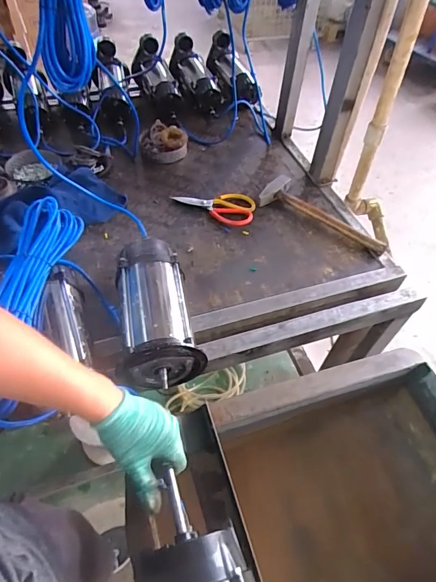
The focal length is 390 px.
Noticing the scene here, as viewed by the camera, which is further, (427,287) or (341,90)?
(427,287)

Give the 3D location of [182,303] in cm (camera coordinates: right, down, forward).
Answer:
(-6.1, 2.1, 65.7)

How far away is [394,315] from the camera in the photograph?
2.690 feet

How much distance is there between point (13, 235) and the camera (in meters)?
0.817

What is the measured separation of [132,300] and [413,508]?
63.9cm

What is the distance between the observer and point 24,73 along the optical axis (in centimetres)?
99.1

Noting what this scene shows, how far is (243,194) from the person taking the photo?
980mm

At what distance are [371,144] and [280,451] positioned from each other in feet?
2.326

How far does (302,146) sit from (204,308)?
80.7 centimetres

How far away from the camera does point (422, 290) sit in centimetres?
196.6

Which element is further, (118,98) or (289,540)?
(118,98)

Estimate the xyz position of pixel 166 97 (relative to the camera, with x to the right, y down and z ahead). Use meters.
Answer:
(-0.156, -0.592, 1.183)

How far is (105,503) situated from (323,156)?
1218 mm

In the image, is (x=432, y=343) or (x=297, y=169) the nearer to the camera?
(x=297, y=169)

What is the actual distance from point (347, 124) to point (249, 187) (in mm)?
271

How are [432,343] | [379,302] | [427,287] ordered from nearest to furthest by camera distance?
[379,302]
[432,343]
[427,287]

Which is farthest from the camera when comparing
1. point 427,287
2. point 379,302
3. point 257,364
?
point 427,287

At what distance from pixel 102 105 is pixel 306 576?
123.4 cm

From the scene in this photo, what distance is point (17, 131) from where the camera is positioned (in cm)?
108.1

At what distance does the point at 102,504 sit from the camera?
122.8cm

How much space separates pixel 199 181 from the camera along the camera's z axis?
1.029 metres

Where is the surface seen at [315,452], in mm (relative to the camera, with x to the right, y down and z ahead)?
(194, 320, 767)

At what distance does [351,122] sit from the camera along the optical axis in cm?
89.2
